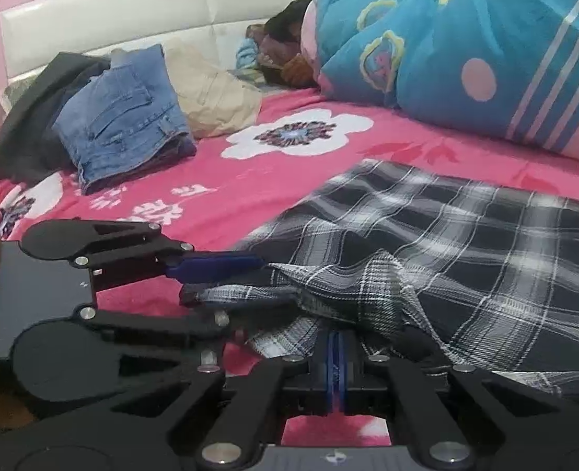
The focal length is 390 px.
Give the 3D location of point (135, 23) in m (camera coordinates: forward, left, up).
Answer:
(0.926, 0.453, 0.594)

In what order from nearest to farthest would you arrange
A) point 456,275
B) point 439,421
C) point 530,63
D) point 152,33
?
point 439,421 < point 456,275 < point 530,63 < point 152,33

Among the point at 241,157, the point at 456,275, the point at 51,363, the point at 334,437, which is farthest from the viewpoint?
the point at 241,157

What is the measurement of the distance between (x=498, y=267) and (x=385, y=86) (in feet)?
1.688

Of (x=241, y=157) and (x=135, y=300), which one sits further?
(x=241, y=157)

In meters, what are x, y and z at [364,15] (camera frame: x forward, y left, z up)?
(0.726, -0.146, 0.470)

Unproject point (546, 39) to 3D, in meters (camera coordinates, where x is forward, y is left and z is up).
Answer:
(0.328, -0.281, 0.227)

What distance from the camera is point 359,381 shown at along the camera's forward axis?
9.5cm

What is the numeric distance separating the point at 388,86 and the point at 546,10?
0.341m

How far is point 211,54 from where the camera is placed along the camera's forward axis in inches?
43.65

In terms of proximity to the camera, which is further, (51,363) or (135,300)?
(135,300)

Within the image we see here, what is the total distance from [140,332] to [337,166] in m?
0.346

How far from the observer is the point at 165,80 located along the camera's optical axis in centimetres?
57.1

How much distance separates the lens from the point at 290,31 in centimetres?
104.3

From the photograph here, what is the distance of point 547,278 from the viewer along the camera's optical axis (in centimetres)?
19.7

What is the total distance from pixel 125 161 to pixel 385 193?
0.356 meters

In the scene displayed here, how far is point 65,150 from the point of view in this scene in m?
0.574

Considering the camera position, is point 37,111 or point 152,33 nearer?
point 37,111

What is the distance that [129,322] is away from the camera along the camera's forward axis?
0.521 feet

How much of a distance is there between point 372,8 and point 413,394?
84.3 cm

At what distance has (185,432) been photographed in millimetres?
65

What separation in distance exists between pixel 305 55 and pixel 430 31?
40.8cm

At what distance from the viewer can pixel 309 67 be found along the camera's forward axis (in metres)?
0.898
